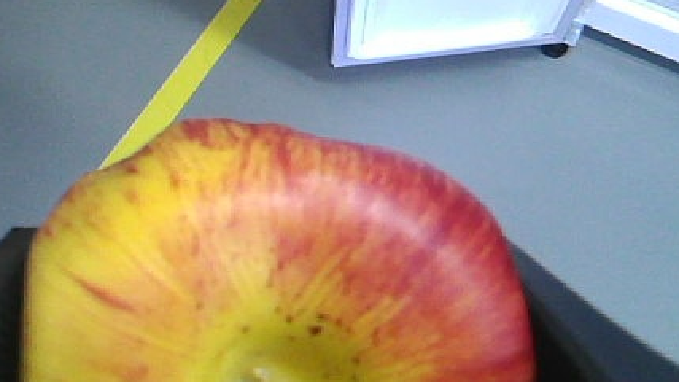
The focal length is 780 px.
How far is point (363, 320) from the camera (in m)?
0.095
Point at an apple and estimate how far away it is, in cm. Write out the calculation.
Pixel: (277, 312)
Edge pixels: (24, 309), (525, 309)
Apparent size = 525 − 24 = 501 px
True size ≈ 6.0 cm
Distance from the camera = focal length × true size / apparent size = 780 × 6.0 / 501 = 9.3 cm
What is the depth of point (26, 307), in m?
0.095
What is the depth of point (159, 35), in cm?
141.0
